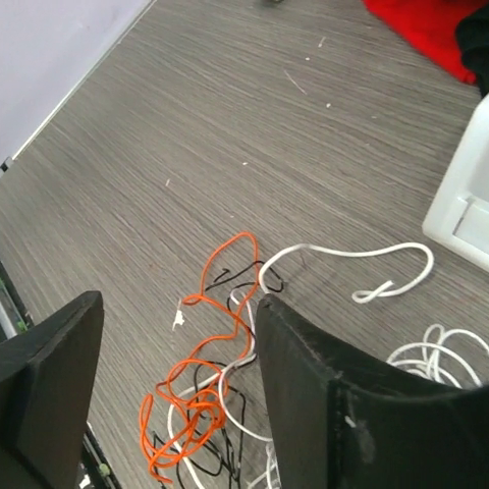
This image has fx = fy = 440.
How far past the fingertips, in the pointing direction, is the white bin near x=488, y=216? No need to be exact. Roughly 6 cm.
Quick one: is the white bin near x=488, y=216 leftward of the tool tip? No
